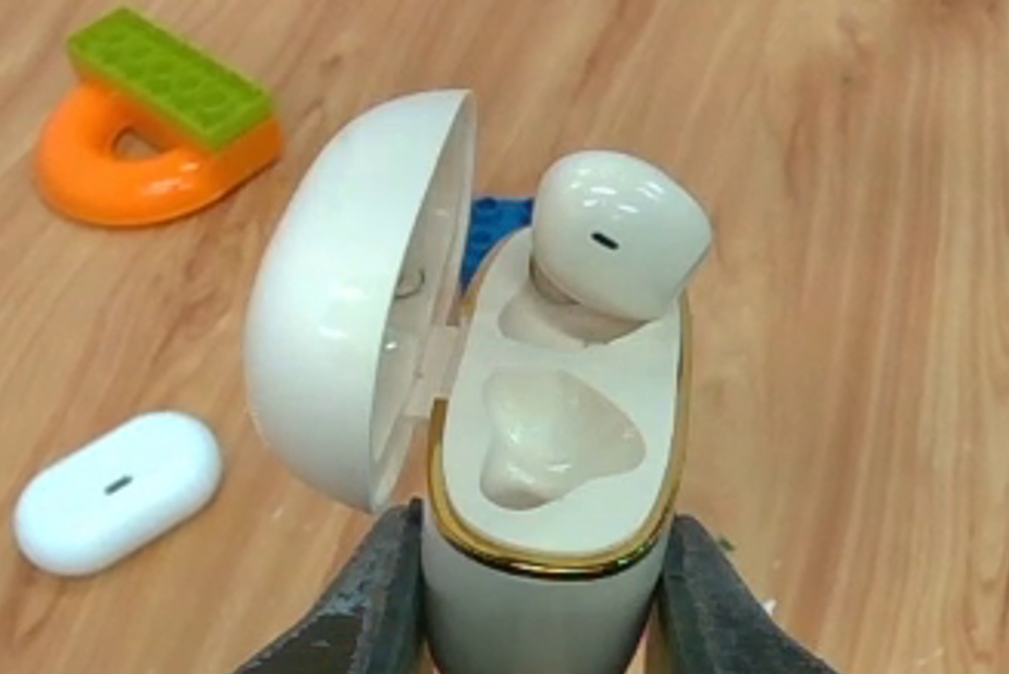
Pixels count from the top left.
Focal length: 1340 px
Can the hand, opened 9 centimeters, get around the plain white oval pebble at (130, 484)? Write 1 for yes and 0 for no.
1
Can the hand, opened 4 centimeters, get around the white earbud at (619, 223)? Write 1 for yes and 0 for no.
1
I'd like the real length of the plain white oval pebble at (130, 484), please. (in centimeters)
6.8 centimeters
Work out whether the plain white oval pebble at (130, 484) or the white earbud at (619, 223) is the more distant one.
the plain white oval pebble
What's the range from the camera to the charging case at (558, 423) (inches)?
4.7 inches
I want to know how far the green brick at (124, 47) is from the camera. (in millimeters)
539 millimeters
